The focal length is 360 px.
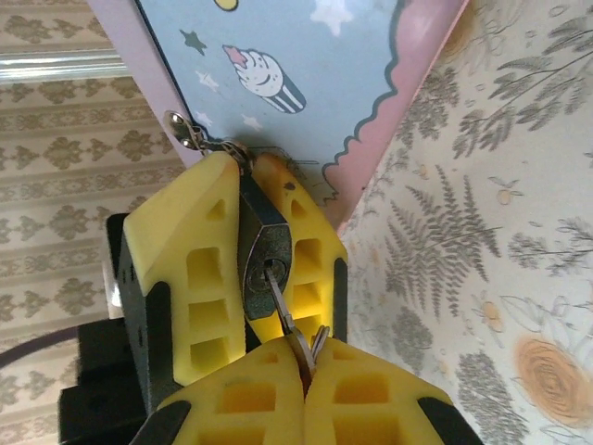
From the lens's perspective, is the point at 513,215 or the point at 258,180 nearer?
the point at 258,180

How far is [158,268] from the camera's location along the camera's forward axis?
8.4 centimetres

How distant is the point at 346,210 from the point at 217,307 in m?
0.047

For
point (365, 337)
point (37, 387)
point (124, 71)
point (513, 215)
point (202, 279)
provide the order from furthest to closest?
point (124, 71) > point (37, 387) > point (365, 337) > point (513, 215) > point (202, 279)

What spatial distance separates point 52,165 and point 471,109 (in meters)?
0.773

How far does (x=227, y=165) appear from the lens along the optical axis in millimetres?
93

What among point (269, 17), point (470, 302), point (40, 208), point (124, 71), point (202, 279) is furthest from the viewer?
point (124, 71)

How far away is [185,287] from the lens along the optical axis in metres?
0.088

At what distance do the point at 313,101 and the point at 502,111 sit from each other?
14.1 centimetres

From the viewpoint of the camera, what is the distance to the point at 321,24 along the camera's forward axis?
0.059m

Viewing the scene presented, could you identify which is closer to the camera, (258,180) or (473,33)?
(258,180)

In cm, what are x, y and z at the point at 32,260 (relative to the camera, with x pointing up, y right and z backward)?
(-7.0, -49.6, -66.6)

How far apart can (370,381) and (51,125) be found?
0.855 meters

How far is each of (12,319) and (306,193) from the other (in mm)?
768

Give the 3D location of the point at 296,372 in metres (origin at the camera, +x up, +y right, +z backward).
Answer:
(-0.030, 0.000, -0.073)

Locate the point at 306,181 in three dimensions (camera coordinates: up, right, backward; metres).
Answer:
(0.012, 0.002, -0.108)

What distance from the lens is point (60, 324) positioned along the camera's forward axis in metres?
0.655

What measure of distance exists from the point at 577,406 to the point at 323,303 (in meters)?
0.138

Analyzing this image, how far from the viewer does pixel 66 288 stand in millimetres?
668

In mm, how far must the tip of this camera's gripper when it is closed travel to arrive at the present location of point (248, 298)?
22

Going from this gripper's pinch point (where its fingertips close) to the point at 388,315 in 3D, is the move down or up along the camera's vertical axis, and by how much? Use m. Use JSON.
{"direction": "down", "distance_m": 0.053}

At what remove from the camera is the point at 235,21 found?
0.218 ft

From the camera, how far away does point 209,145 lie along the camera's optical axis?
115 mm

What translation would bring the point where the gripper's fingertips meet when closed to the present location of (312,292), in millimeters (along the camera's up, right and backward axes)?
(14, 3, -18)

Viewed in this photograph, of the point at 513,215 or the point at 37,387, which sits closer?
the point at 513,215

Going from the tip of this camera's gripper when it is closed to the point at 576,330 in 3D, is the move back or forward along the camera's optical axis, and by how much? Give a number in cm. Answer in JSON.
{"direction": "forward", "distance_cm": 6.0}

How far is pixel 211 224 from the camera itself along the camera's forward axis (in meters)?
0.091
